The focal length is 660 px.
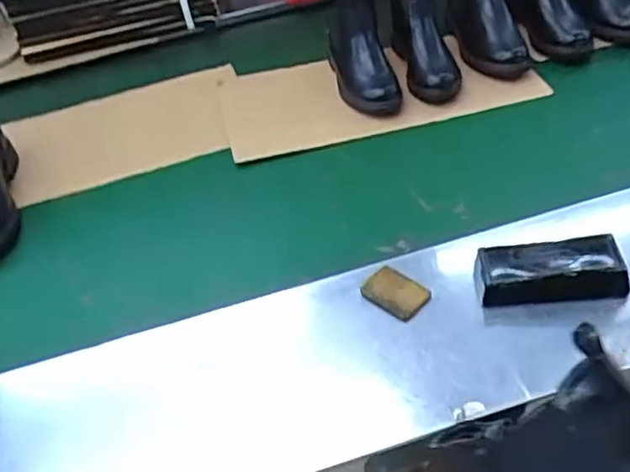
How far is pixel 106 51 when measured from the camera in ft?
3.961

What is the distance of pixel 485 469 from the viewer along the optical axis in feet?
1.295

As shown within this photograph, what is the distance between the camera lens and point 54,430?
68.7cm

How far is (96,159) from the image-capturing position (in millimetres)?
1144

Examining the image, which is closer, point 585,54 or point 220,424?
point 220,424

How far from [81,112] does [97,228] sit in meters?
0.269

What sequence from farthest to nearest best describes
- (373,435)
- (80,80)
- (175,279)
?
(80,80) > (175,279) > (373,435)

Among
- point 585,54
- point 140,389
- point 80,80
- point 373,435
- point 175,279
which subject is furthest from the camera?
point 80,80

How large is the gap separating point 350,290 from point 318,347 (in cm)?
8.6

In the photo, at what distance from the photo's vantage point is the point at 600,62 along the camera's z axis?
107.4cm

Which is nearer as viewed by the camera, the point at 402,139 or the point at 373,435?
the point at 373,435

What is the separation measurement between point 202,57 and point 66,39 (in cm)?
25.2

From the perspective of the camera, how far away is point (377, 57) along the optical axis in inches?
40.58

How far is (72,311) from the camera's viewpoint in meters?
0.940

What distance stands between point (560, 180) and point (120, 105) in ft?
2.422

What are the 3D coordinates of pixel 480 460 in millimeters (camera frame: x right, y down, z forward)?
(99, 134, 395)

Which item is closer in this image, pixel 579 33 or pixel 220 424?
pixel 220 424

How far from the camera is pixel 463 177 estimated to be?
1053mm

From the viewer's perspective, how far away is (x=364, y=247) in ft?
3.412

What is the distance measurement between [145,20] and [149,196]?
41.1 cm

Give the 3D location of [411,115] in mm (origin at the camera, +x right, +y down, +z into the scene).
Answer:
(151, -188, 1031)

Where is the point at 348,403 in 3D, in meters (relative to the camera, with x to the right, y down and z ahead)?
(0.034, 0.172, 0.677)

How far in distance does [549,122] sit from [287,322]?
1.889ft
